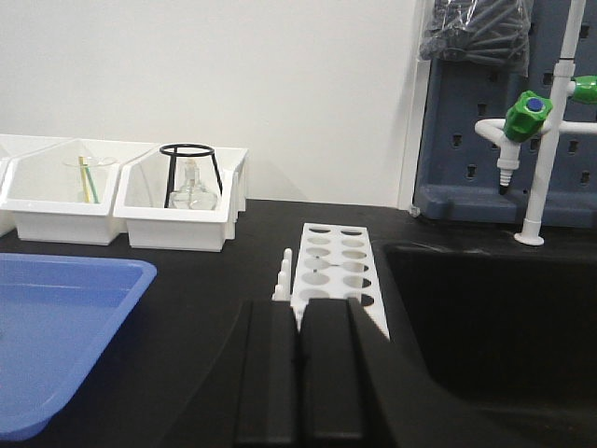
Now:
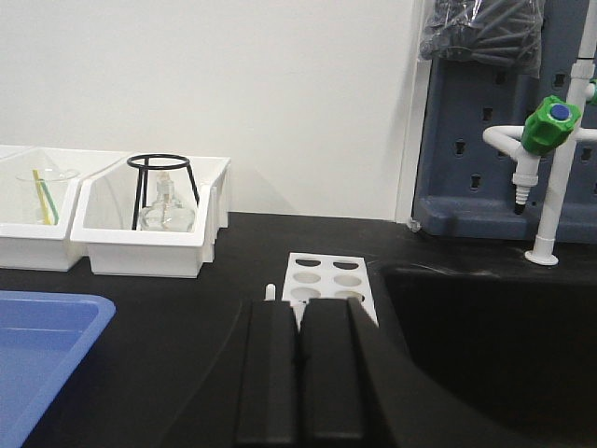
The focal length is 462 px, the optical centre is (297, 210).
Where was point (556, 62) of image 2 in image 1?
[543, 62]
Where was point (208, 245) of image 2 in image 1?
[230, 223]
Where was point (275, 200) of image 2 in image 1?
[288, 188]
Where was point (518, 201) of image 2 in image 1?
[502, 183]
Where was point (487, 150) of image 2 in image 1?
[481, 142]
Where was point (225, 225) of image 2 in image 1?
[243, 209]
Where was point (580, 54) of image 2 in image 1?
[562, 55]
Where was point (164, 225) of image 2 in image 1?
[191, 207]
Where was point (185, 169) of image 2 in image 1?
[209, 157]
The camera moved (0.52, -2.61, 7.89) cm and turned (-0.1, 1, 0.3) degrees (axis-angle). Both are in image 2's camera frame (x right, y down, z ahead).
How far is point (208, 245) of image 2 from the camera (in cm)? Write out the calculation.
In image 1: (230, 223)
Lens distortion: small
Corrected for the turn = (230, 223) rotated by (0.1, -1, -0.3) degrees = (222, 223)
Shift in y = 223 - 245 = -22 px
Pixels from centre = 223 - 210 = 13 px
Depth = (focal length * move down - pixels from centre * move ahead) / shift = (462 * (-2.61) - 13 * 7.89) / (-22) = (-1205.82 - 102.57) / (-22) = -1308.39 / (-22) = 59.5 cm
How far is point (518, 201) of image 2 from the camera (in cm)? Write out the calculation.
In image 1: (502, 183)
Lens distortion: small
Corrected for the turn = (502, 183) rotated by (0.1, -1, -0.3) degrees = (492, 181)
Shift in x = 492 - 518 = -26 px
Pixels from centre = 492 - 297 = 195 px
Depth = (focal length * move right - pixels from centre * move ahead) / shift = (462 * 0.52 - 195 * 7.89) / (-26) = (240.24 - 1538.55) / (-26) = -1298.31 / (-26) = 49.9 cm
